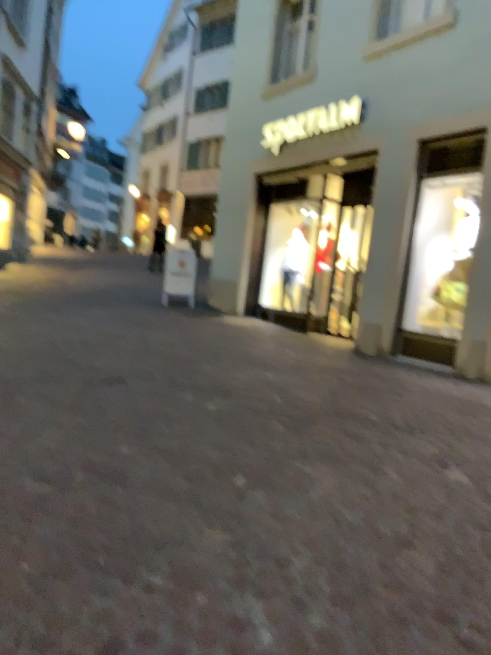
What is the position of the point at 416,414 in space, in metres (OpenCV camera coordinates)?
(1.30, 0.71, 4.14)

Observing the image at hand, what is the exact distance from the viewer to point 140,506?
102 inches

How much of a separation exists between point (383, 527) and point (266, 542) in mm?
569

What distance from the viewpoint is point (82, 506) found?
101 inches

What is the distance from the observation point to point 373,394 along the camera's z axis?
15.2 ft

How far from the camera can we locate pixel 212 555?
7.25 feet

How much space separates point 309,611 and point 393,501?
3.24ft

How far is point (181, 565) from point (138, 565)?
17cm

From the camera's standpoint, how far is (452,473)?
3092 millimetres

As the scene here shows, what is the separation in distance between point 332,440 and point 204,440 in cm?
82

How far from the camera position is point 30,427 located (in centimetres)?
357

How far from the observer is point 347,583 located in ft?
6.80

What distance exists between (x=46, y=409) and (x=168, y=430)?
0.98 m

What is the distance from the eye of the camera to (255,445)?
11.2ft

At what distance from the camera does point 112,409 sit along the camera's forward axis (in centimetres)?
394

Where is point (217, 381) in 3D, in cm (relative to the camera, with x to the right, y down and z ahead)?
(-23, 52, 471)

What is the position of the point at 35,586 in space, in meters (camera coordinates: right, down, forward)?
(-0.76, 0.97, 2.00)
